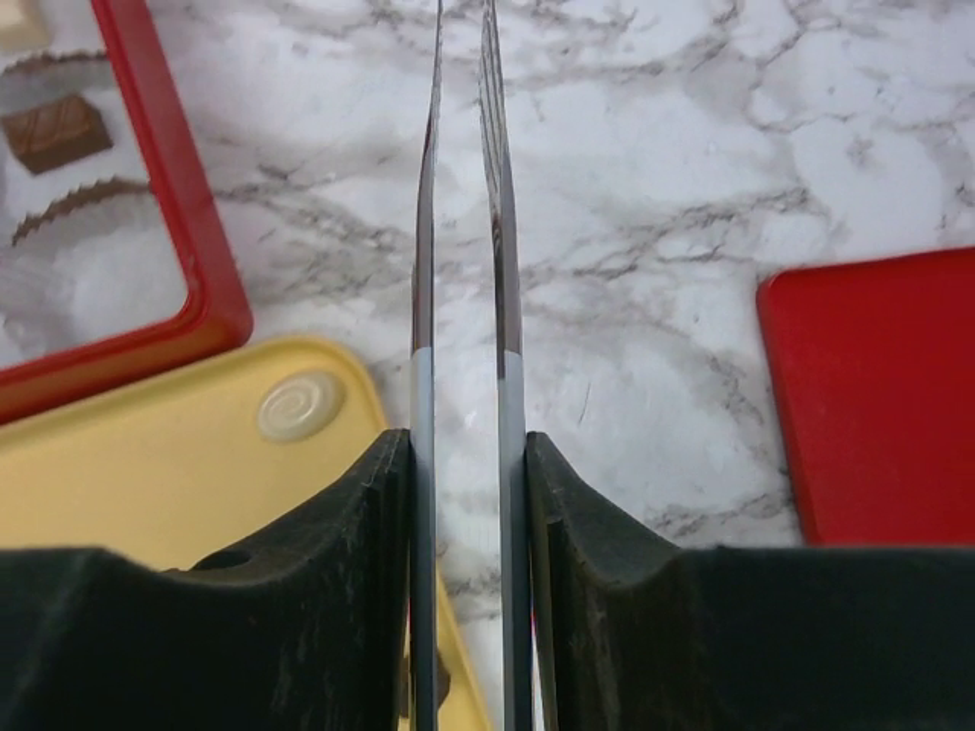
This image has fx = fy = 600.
<question>Am I, at my fingertips, closer than 400 mm to the tray at pixel <113, 468>? (yes/no)</question>
<answer>Yes</answer>
